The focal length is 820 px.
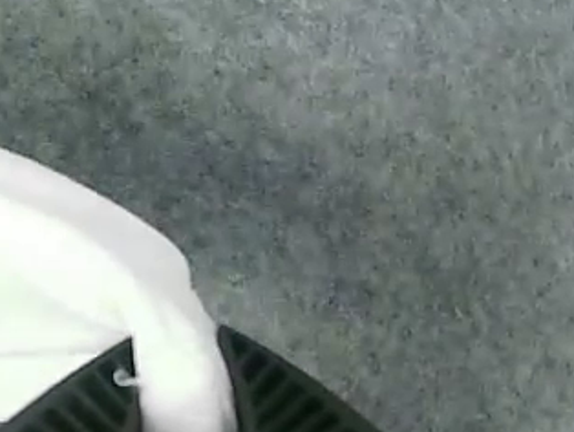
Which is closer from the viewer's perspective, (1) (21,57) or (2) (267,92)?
(1) (21,57)

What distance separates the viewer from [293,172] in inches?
11.65

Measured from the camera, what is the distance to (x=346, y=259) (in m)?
0.303

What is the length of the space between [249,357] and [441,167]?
0.208 m

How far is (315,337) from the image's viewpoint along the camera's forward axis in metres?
0.299

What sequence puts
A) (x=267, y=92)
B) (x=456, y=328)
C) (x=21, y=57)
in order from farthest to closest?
(x=456, y=328) → (x=267, y=92) → (x=21, y=57)

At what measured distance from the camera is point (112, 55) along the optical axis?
27.2 cm

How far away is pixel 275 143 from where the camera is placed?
0.294 meters

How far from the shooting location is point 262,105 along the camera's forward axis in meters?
0.292

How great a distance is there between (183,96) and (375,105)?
0.073 meters

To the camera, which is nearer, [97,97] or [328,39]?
[97,97]

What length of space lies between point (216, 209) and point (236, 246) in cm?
1.5

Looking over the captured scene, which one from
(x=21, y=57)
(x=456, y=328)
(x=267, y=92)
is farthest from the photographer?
(x=456, y=328)

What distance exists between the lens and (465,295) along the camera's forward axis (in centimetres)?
32.4

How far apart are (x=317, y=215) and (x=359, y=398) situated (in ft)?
0.230

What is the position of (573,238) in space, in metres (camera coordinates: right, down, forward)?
(0.117, 0.009, 0.342)

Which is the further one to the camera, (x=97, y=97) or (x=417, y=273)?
(x=417, y=273)

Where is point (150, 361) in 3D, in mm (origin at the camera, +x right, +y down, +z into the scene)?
(-20, 21, 121)

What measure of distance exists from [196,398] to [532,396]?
24.9cm

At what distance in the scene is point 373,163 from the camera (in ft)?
1.007

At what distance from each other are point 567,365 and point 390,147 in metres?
0.120

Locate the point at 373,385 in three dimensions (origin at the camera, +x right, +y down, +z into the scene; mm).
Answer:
(32, 63, 309)

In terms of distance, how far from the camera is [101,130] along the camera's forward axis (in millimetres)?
271
